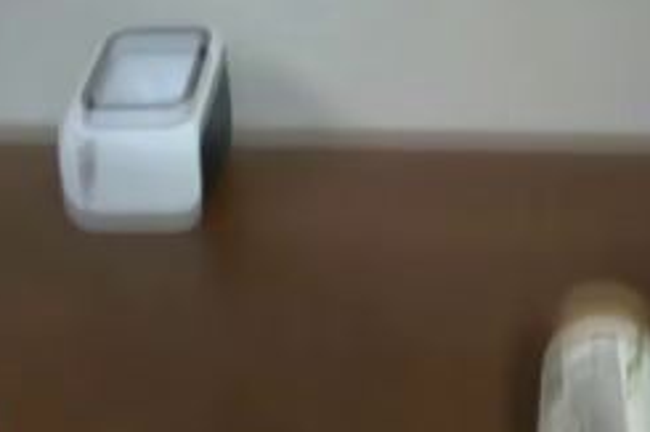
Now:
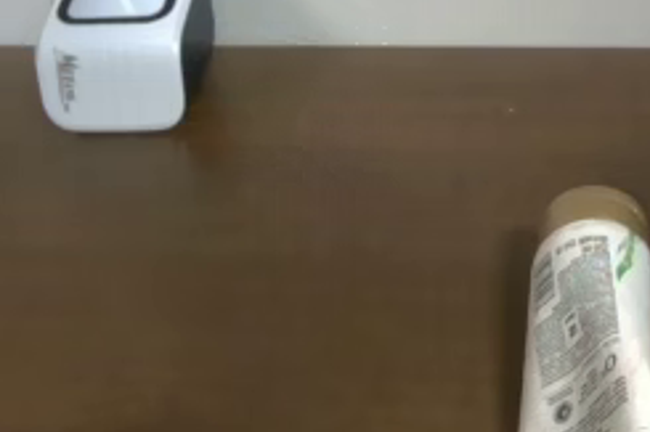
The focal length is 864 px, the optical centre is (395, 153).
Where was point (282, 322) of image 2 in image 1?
[294, 415]
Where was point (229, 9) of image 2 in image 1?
[247, 97]
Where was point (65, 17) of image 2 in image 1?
[87, 102]
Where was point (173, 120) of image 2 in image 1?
[192, 214]
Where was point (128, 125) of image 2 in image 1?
[147, 217]
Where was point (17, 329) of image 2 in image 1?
[32, 418]
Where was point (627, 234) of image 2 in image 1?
[636, 333]
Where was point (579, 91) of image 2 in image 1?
[590, 185]
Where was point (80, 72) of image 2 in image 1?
[101, 159]
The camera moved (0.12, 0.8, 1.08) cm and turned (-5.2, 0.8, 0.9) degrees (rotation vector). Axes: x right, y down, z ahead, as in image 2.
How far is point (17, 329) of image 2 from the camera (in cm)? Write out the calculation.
Same point in image 1: (32, 418)
Lens distortion: small
Corrected for the turn = (32, 418) rotated by (5.2, -0.8, -0.9) degrees = (30, 341)
Parallax in x = 30 - 17 = 13 px
Pixels from centre = 30 - 395 = -365 px
Depth = (focal length * move right - pixels from centre * move ahead) / parallax = (864 * 0.12 - (-365) * 1.08) / 13 = (103.68 - (-394.2)) / 13 = 497.88 / 13 = 38.3 cm
